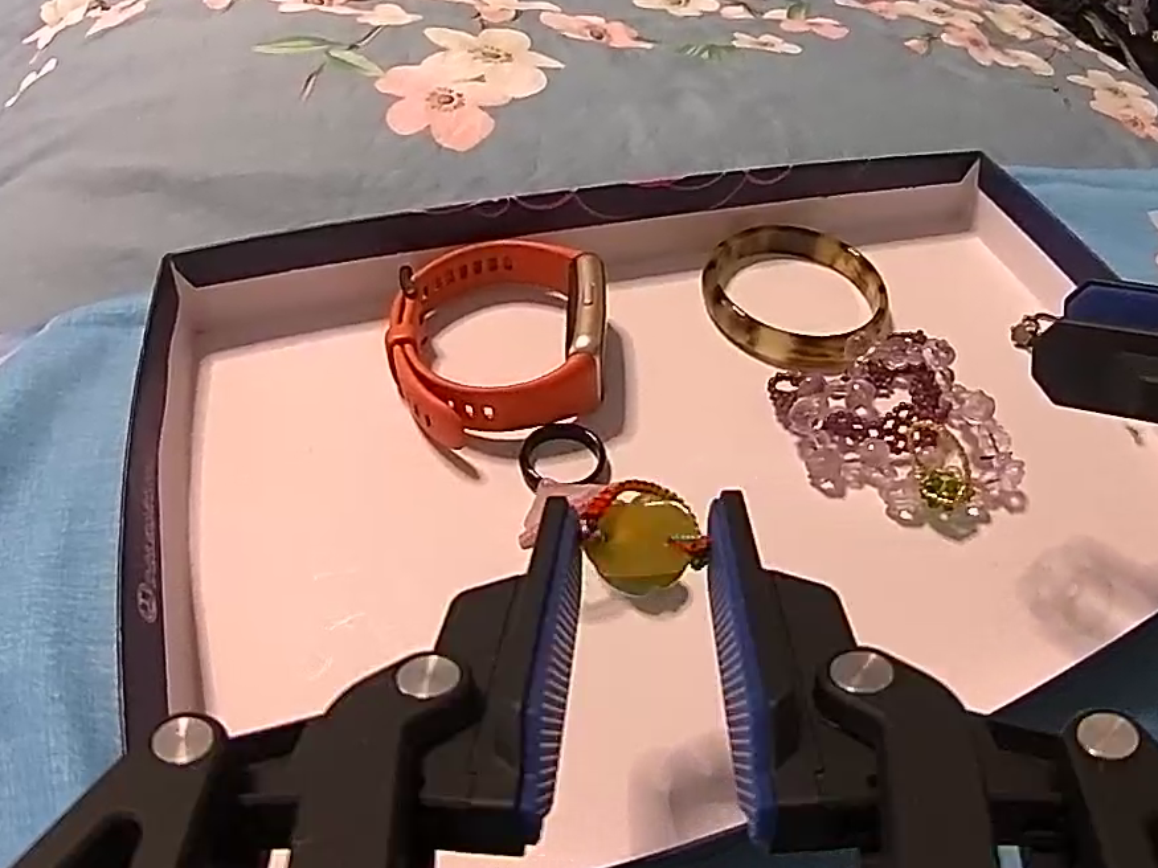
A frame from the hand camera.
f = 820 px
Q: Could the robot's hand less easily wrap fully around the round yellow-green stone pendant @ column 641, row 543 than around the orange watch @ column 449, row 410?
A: No
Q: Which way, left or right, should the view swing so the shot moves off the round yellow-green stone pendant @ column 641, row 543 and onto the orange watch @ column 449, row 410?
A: Left
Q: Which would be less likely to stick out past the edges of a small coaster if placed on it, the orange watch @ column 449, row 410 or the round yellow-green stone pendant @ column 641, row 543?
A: The round yellow-green stone pendant
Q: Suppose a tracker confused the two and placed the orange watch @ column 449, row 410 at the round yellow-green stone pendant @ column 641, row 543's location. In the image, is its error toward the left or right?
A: Right
